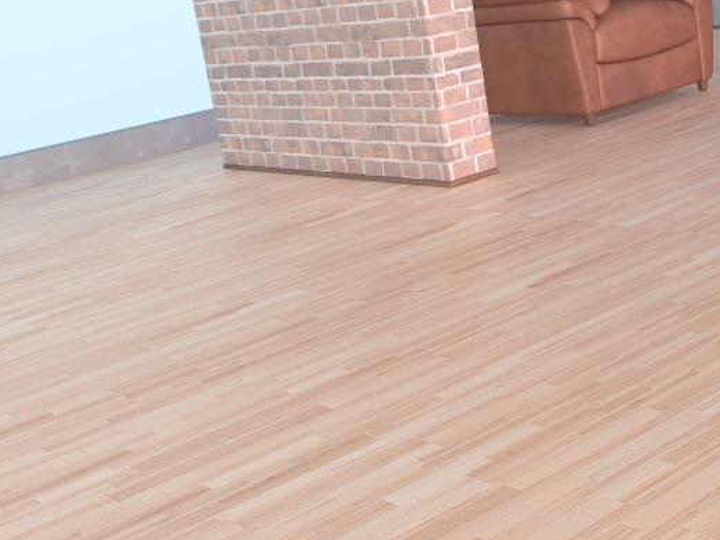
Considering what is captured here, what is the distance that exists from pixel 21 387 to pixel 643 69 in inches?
115

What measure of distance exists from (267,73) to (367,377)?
2.48 metres

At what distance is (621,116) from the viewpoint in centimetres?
471

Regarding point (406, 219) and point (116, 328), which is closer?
point (116, 328)

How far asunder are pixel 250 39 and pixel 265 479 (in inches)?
115

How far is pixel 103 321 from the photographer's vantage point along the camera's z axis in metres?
3.05

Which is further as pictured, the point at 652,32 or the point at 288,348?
the point at 652,32

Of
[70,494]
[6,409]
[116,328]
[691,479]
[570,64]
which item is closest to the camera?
[691,479]

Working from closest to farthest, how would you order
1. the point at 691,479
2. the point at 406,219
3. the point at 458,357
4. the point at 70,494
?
1. the point at 691,479
2. the point at 70,494
3. the point at 458,357
4. the point at 406,219

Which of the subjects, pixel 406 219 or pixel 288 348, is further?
pixel 406 219

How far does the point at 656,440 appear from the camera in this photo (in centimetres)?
183

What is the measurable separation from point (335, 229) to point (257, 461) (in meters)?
1.63

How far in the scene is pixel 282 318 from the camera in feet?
9.20

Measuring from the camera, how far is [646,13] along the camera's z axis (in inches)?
184

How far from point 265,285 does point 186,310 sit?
21 centimetres

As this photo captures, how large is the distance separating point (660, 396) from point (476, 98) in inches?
82.8

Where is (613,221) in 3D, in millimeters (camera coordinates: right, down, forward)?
(652, -125, 3146)

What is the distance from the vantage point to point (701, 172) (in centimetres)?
353

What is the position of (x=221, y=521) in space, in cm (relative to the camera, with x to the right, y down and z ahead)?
(-20, 36, 184)

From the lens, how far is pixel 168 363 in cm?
263

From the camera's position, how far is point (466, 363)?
230 centimetres

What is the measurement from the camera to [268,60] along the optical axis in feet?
15.0

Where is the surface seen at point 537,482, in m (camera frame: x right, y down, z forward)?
(0.25, 0.30, 1.77)
